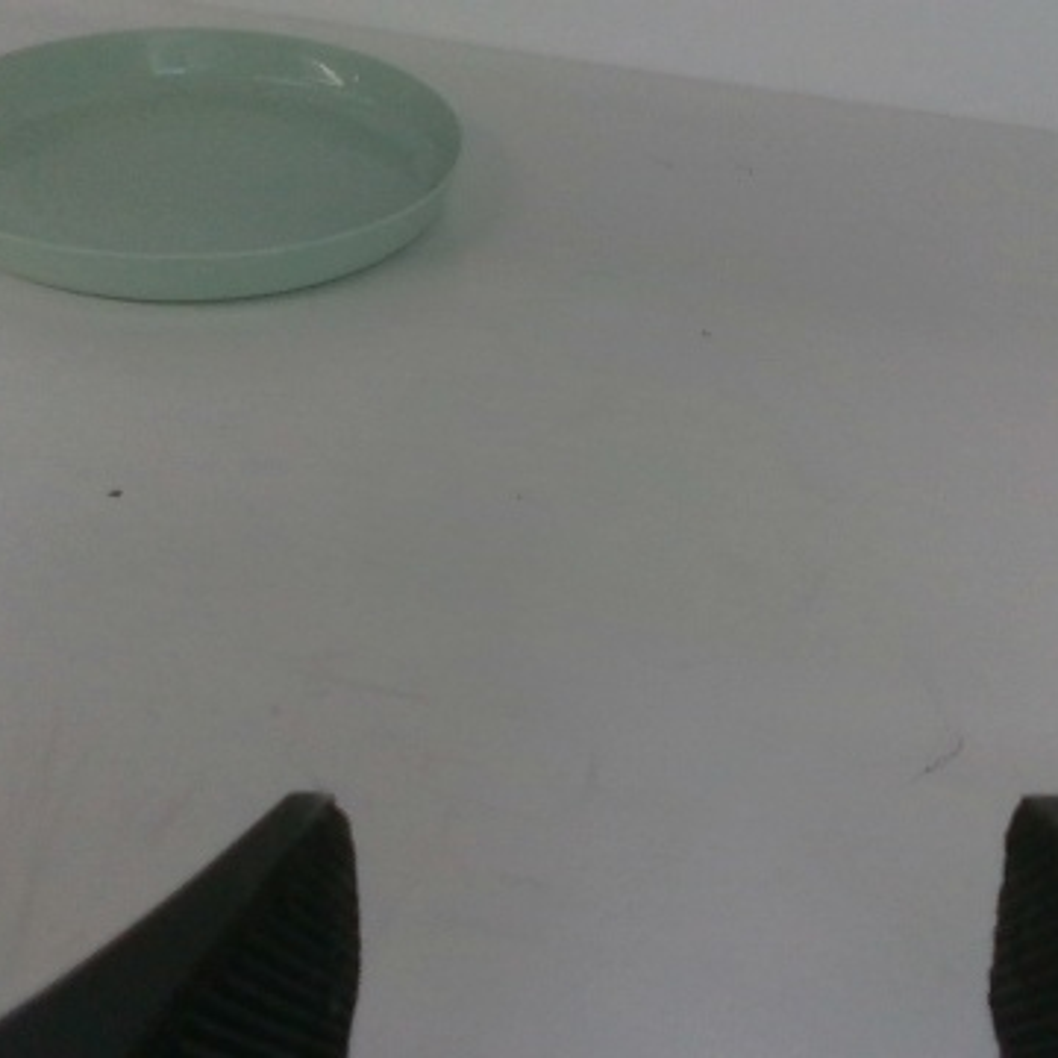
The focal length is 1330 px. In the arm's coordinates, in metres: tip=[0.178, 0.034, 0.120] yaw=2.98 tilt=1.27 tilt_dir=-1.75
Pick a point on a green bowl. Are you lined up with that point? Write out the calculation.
Green bowl: at (180, 163)
Spot straight below the gripper: below the image
Offset right in the image ≈ -0.159 m
Offset up in the image ≈ 0.383 m
Image right, in the arm's axes = (cos(yaw), sin(yaw)) = (cos(2.98), sin(2.98)) = (-0.987, 0.161)
Image up, in the arm's axes = (-sin(yaw), cos(yaw)) = (-0.161, -0.987)
Move = offset right × image right + offset up × image up = -0.159 × (-0.987, 0.161) + 0.383 × (-0.161, -0.987) = (0.095, -0.404) m
Goal = tip + move = (0.178, 0.034) + (0.095, -0.404) = (0.273, -0.370) m
Length of the move = √(0.095² + (-0.404)²) = 0.415 m
Lined up (within 0.02 m)? 0.415 ≥ 0.02, so no
